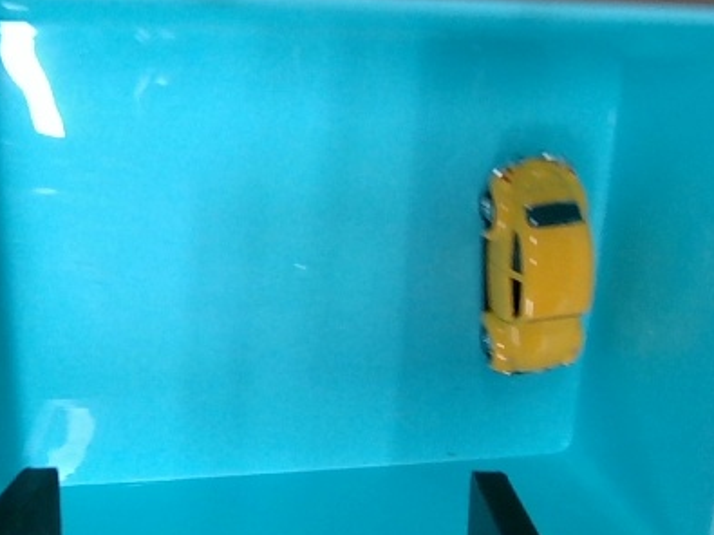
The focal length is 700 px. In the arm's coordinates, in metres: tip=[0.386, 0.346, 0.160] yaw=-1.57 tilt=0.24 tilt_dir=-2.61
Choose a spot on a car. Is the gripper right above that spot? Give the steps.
Car: pixel (535, 262)
Where the gripper would land: (242, 252)
Gap right in the picture ≈ 0.124 m
Gap up in the picture ≈ 0.001 m
Picture right, in the arm's axes = (cos(yaw), sin(yaw)) = (cos(-1.57), sin(-1.57)) = (0.001, -1.000)
Picture up, in the arm's axes = (-sin(yaw), cos(yaw)) = (1.000, 0.001)
Move = gap right · picture right + gap up · picture up = 0.124 · (0.001, -1.000) + 0.001 · (1.000, 0.001) = (0.001, -0.124) m
Goal = tip + move = (0.386, 0.346) + (0.001, -0.124) = (0.387, 0.222) m
Distance to move = √(0.001² + (-0.124)²) = 0.124 m
Lined up (within 0.02 m)? 0.124 ≥ 0.02, so no
